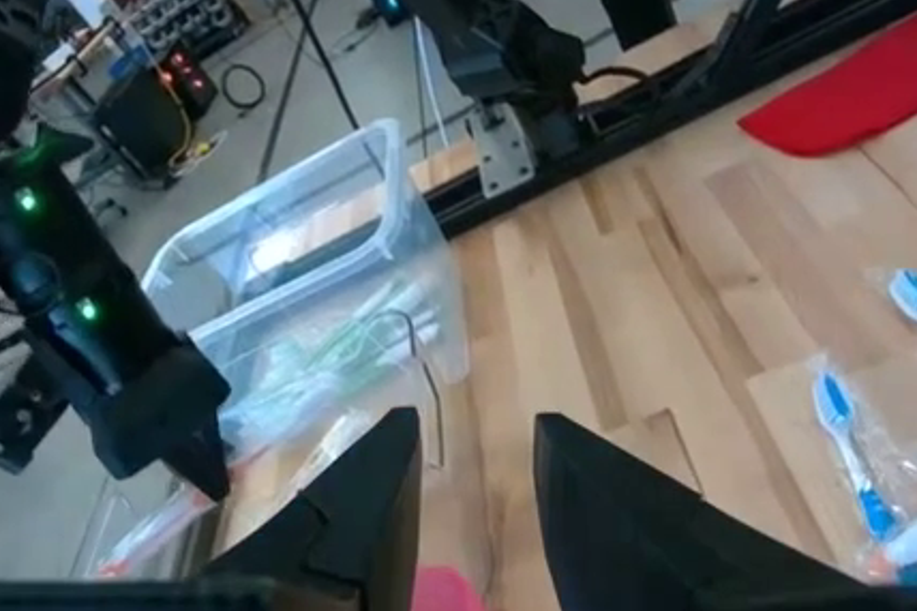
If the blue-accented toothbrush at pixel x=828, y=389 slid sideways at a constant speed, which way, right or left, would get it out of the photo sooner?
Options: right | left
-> right
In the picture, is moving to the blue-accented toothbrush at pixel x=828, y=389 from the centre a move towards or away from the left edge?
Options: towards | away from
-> away from
